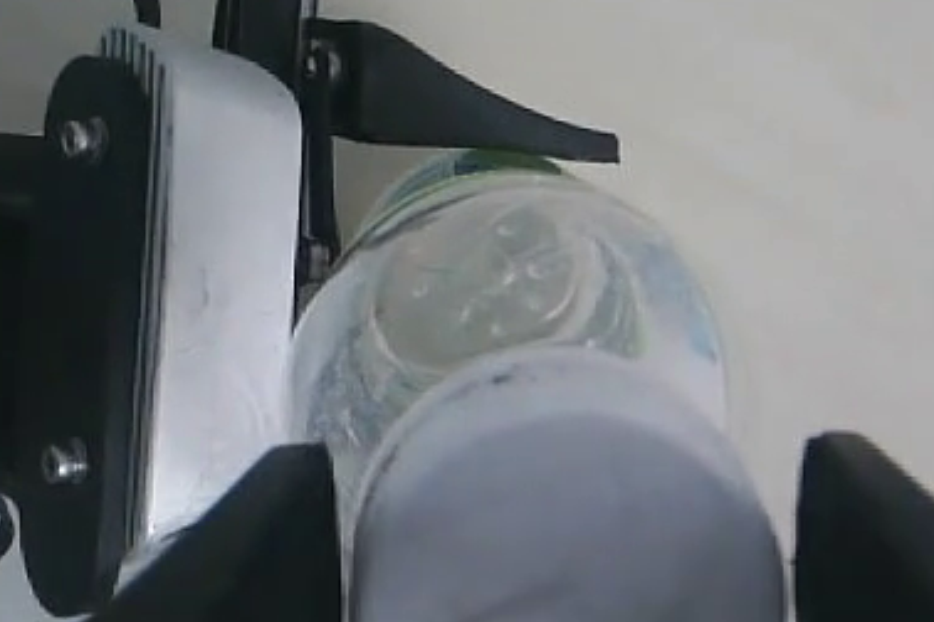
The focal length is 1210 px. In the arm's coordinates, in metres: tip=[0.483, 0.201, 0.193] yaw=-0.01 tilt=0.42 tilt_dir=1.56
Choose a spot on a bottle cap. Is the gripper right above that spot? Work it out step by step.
Bottle cap: pixel (569, 601)
Spot straight below the gripper: (568, 534)
Error right in the picture ≈ 0.000 m
Error up in the picture ≈ -0.002 m
Picture right, in the arm's axes = (cos(yaw), sin(yaw)) = (cos(-0.01), sin(-0.01)) = (1.000, -0.010)
Picture up, in the arm's axes = (-sin(yaw), cos(yaw)) = (0.010, 1.000)
Move = error right · picture right + error up · picture up = 0.000 · (1.000, -0.010) + (-0.002) · (0.010, 1.000) = (0.000, -0.002) m
Target = tip + move = (0.483, 0.201) + (0.000, -0.002) = (0.483, 0.199) m
Length of the move = √(0.000² + (-0.002)²) = 0.002 m
Lined up (within 0.02 m)? 0.002 < 0.02, so yes
